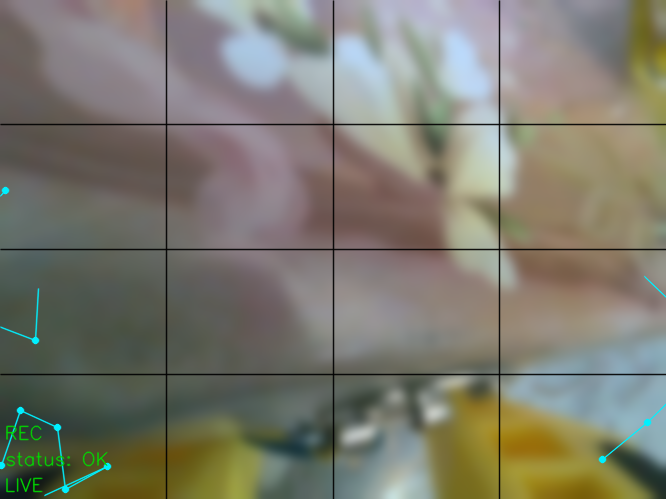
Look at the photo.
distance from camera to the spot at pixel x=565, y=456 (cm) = 6.0
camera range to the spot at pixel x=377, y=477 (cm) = 11.5
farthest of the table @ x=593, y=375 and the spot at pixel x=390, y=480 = table @ x=593, y=375
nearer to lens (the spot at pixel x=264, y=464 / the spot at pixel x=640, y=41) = spot at pixel x=640, y=41
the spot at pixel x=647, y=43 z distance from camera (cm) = 7.0
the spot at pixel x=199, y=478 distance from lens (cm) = 5.6
